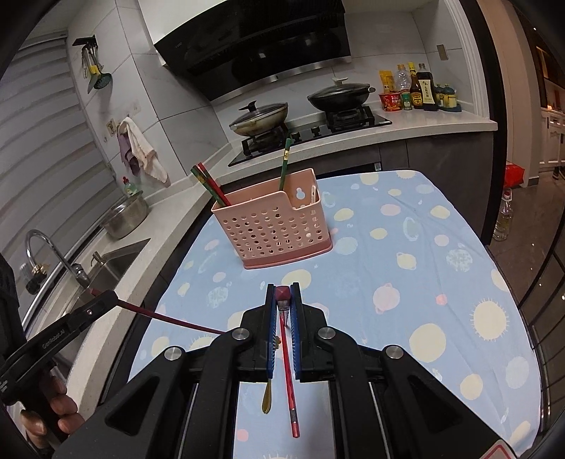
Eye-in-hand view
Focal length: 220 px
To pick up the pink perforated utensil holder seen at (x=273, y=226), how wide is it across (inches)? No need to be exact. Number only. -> 7
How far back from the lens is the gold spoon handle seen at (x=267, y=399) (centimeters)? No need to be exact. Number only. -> 22
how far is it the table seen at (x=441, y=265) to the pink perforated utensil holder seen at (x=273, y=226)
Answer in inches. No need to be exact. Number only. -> 11
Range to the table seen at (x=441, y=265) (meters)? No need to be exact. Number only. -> 0.28
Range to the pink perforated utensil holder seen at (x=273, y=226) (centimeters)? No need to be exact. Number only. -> 37
